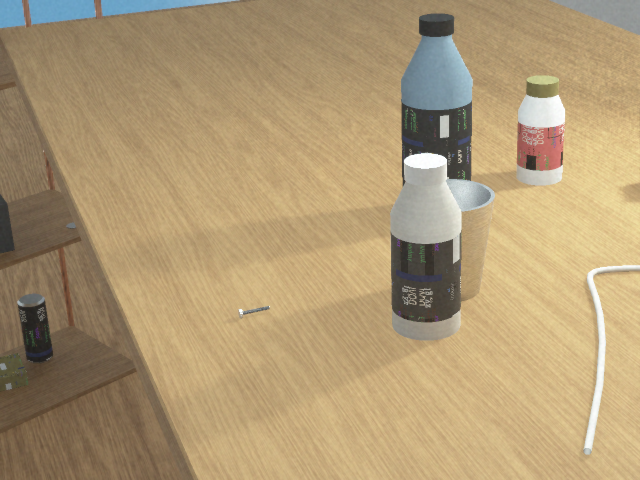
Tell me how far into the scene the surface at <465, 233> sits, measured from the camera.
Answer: approx. 0.876 m
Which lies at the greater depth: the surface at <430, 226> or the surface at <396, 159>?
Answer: the surface at <396, 159>
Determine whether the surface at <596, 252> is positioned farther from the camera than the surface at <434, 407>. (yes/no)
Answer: yes
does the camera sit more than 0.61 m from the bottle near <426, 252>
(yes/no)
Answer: yes
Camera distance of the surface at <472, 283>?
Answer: approx. 0.904 m
